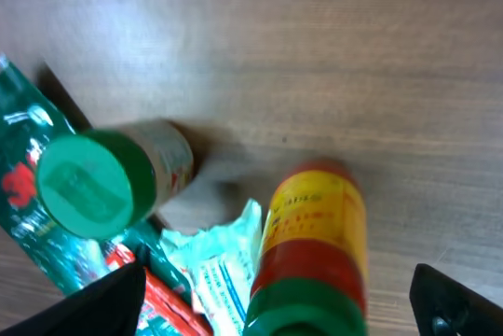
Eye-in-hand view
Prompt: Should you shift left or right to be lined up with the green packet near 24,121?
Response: Left, as far as I can tell.

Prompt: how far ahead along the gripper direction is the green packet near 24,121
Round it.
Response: 0.17 m more.

